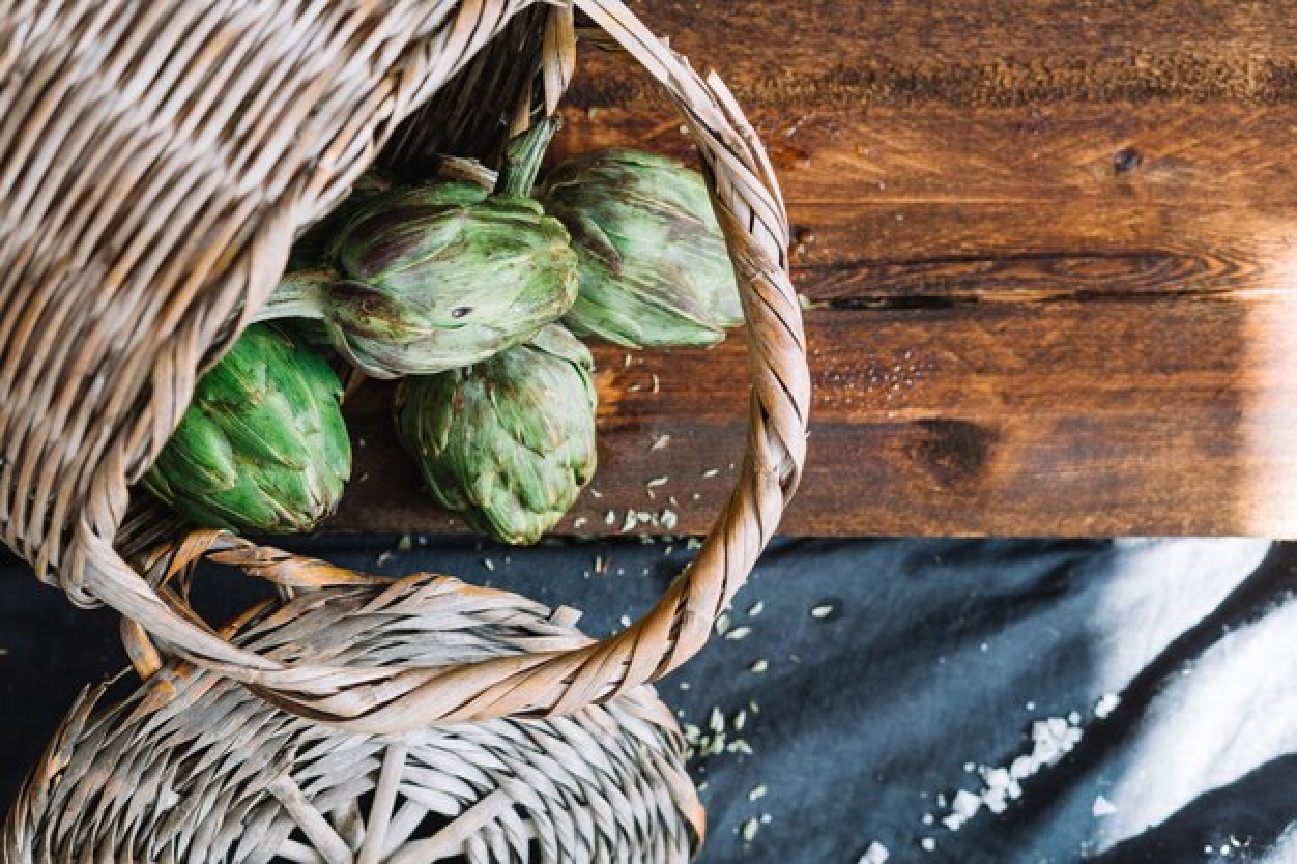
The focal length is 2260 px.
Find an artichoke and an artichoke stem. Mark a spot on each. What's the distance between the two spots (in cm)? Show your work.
Artichoke: at (440, 274), depth ≈ 90.3 cm
Artichoke stem: at (299, 295), depth ≈ 92.3 cm
Gap across the image ≈ 6.0 cm
Depth gap = 92.3 - 90.3 = 2.0 cm
Straight-line distance = √(gap across the image² + depth gap²) = √(6.0² + 2.0²) = 6.3 cm
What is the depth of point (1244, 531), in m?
1.130
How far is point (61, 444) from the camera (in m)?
0.809
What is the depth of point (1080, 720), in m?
1.153
